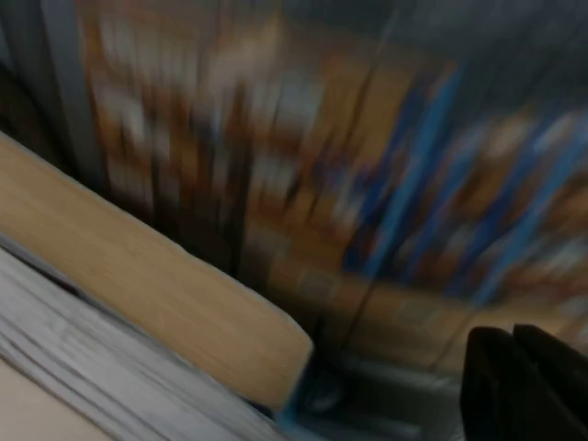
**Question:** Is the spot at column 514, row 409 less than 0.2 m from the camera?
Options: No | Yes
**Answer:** Yes

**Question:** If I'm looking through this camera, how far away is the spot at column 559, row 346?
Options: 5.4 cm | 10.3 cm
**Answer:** 10.3 cm

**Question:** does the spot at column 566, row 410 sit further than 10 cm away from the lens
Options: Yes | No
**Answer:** No

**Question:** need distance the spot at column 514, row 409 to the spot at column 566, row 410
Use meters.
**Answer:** 0.008 m

